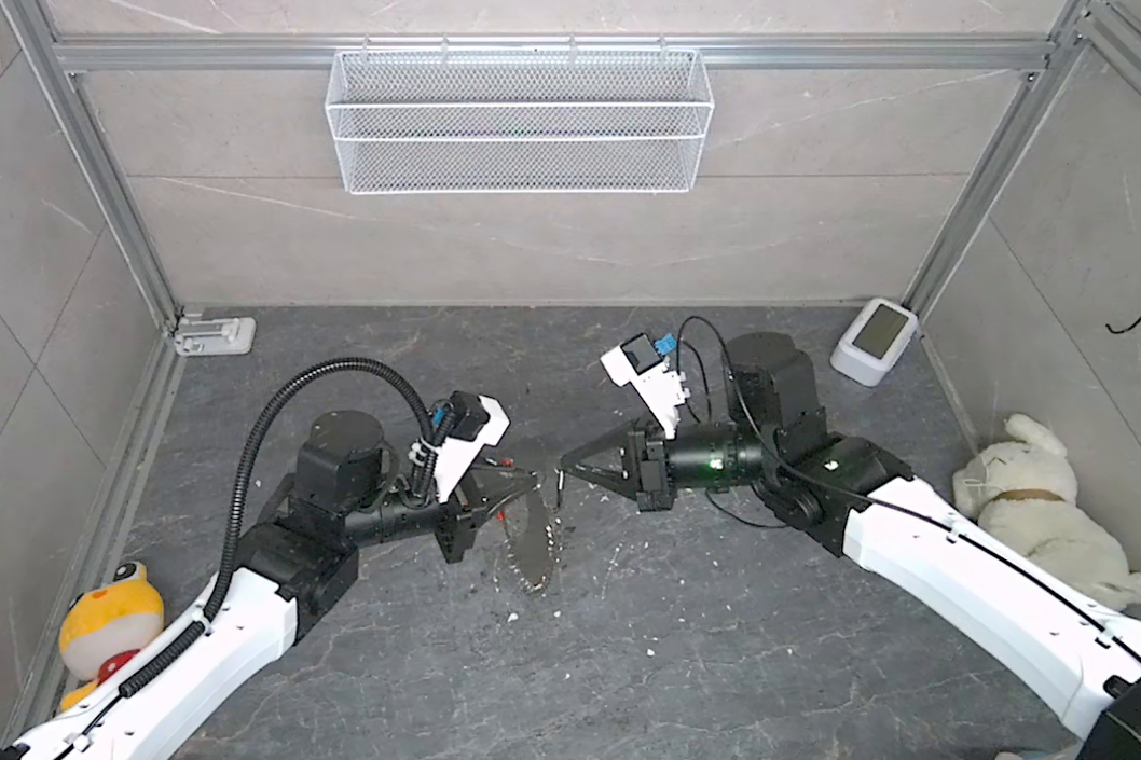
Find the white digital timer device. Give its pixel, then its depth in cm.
(866, 351), 112.5 cm
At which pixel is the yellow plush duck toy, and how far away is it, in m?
(105, 623), 0.831 m
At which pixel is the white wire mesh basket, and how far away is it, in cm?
(432, 129), 90.4 cm
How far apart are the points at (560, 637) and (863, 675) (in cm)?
33.7
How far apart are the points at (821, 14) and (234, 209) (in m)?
0.806
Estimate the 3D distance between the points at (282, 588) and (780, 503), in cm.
37.6
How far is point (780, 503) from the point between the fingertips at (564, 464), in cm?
20.0
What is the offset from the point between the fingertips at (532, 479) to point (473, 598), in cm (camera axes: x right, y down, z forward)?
-6.3, 16.7, 19.1
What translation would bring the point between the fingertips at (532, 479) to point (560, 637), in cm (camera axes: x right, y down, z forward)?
3.7, 20.3, 16.1
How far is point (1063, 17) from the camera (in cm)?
91.2
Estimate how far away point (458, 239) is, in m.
1.180
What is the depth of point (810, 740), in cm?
83.1
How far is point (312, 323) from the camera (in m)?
1.208
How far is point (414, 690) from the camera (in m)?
0.860
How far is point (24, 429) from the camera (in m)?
0.905
